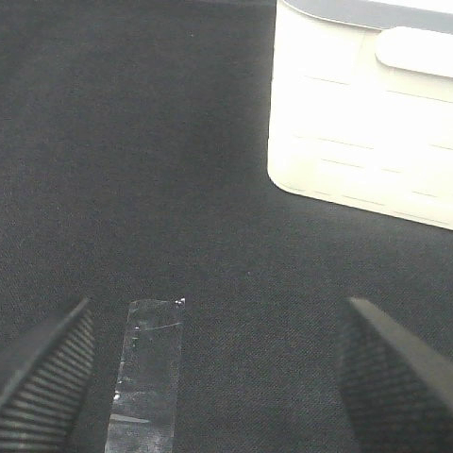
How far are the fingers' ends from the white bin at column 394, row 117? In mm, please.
279mm.
